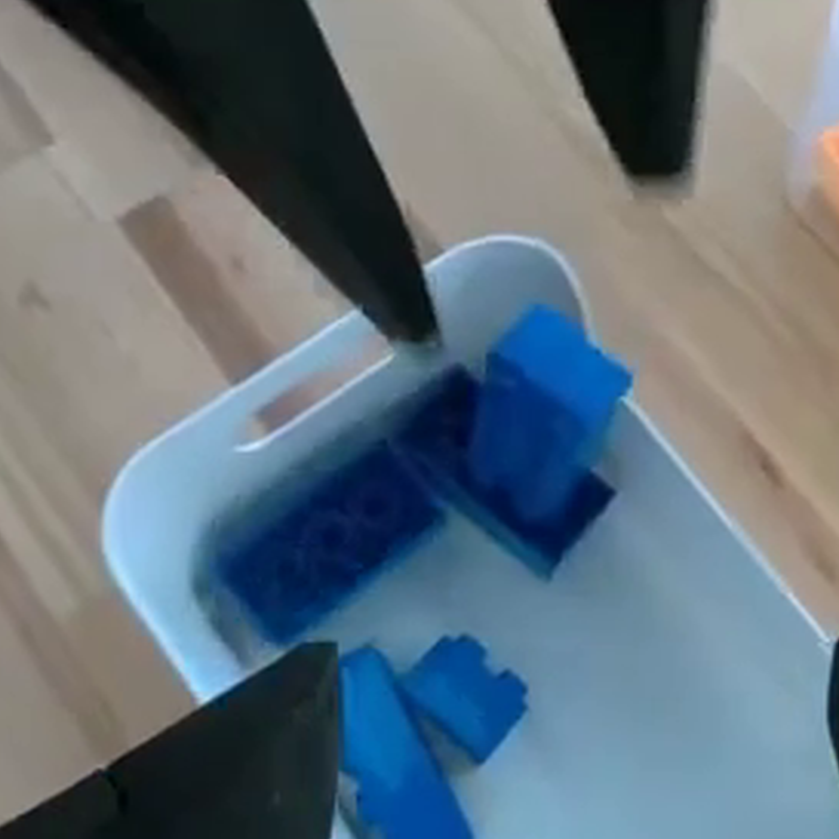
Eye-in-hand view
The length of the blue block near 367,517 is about 6.3 centimeters.
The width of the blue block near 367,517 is 3.2 centimeters.
